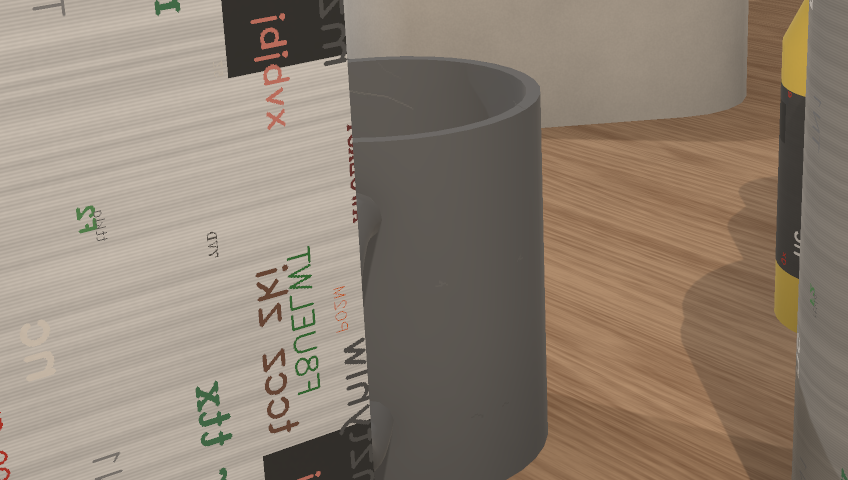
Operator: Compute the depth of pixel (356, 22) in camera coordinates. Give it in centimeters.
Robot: 59 cm.
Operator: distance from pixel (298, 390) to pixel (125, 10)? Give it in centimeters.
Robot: 5 cm.
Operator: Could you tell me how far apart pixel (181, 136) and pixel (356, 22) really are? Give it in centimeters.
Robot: 41 cm.
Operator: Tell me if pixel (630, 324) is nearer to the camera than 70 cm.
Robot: Yes.
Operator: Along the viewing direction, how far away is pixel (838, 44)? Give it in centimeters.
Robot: 26 cm.
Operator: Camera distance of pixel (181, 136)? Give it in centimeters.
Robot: 19 cm.
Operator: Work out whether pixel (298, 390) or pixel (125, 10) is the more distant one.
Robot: Pixel (298, 390).
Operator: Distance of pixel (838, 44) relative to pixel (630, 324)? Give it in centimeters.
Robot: 17 cm.
